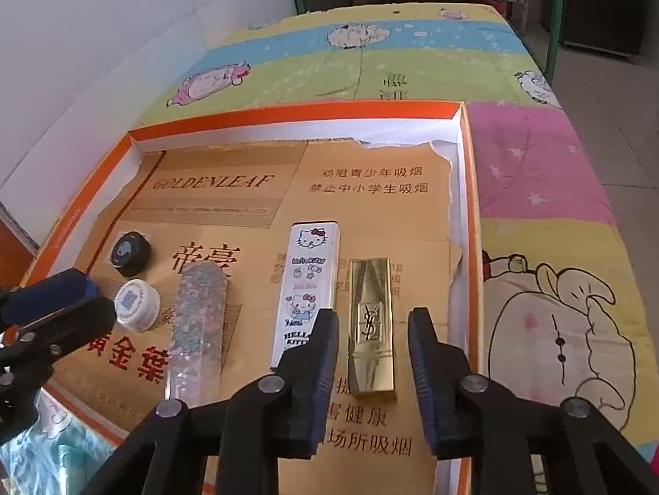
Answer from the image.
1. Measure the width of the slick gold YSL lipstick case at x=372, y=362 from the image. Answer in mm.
18 mm
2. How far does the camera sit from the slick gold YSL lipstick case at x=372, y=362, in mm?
124 mm
